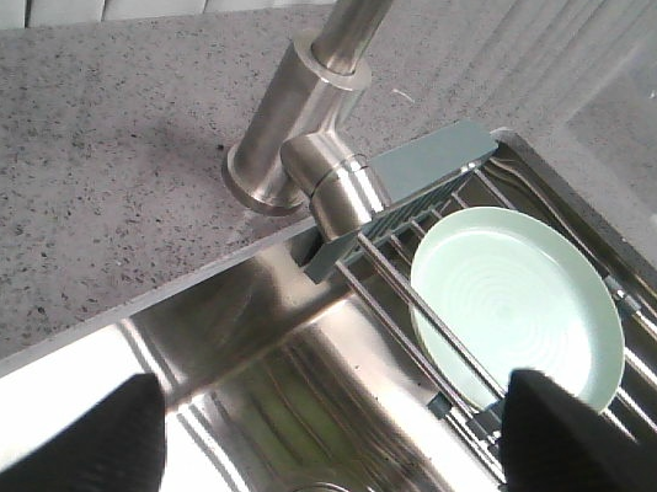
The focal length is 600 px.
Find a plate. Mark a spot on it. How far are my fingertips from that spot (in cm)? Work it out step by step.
Where the fingertips would meet: pixel (339, 413), depth ≈ 12.0 cm
Plate: pixel (537, 297), depth ≈ 49.8 cm
Forward = object depth - fingertip depth = 49.8 - 12.0 = 37.8 cm
Right of the fingertips ≈ 16.3 cm
Down from the fingertips ≈ -0.2 cm
Total distance = sqrt(forward^2 + right^2 + down^2) = sqrt(37.8^2 + 16.3^2 + (-0.2)^2) = 41.2 cm
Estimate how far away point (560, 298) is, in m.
0.50
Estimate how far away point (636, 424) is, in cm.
50.7
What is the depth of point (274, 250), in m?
0.35
